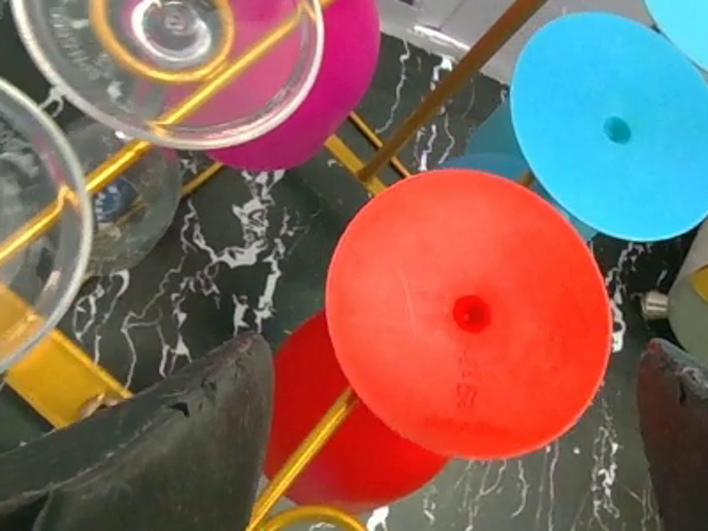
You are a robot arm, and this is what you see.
- How far into the scene is point (62, 515), counting from the camera?
[1] 4 cm [2] 8 cm [3] 2 cm
- [2]
- I'd like to know which is nearer the camera: point (87, 430) or point (413, 404).
[1] point (413, 404) [2] point (87, 430)
- [2]
- How far is point (59, 82) from me, looking through this camera?
[1] 32 cm [2] 59 cm [3] 17 cm [4] 9 cm
- [3]
- In this image, which is closer: point (225, 204) or point (186, 39)?
[1] point (186, 39) [2] point (225, 204)
- [1]
- Can you tell how far point (409, 300) is from the camera?
[1] 11 cm [2] 19 cm [3] 31 cm [4] 7 cm
- [2]
